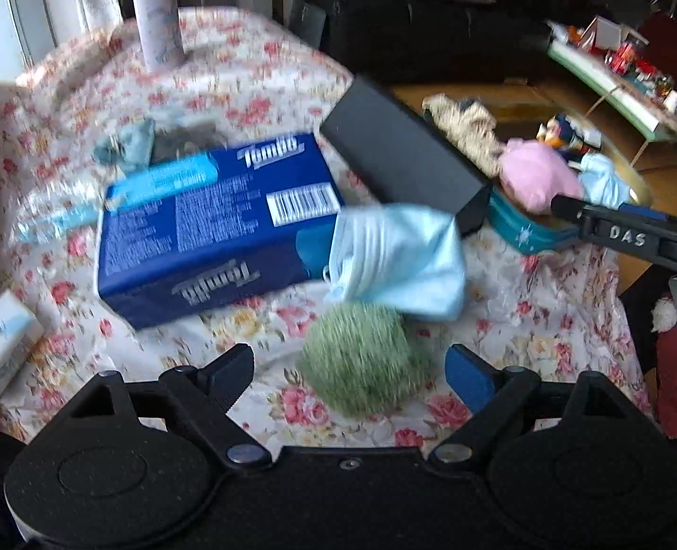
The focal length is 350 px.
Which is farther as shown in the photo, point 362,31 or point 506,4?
point 506,4

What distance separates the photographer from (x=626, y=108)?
834mm

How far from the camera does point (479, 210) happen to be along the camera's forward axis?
232mm

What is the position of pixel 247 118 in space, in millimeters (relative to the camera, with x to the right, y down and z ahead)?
(-94, -159, 327)

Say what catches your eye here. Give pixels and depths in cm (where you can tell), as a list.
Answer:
- small white pack (3, 342)
- blue tissue pack (216, 228): 17.8 cm
- light blue cloth (395, 261): 15.7 cm
- fuzzy green ball (361, 361): 12.9 cm

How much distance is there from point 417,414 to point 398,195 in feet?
0.49

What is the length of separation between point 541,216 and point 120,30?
75.4 centimetres

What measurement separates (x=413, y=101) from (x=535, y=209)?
0.94 meters

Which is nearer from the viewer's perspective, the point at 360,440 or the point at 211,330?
the point at 360,440

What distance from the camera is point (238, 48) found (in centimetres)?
41.9

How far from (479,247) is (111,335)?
274 mm

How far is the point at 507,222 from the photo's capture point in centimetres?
24.9

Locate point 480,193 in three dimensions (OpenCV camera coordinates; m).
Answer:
(0.091, -0.052, 0.210)

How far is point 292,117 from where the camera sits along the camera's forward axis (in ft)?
1.08

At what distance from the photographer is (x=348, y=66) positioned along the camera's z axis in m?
0.95

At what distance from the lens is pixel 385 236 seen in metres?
0.15

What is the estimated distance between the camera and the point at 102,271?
0.538 ft

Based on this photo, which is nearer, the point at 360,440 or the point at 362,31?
the point at 360,440
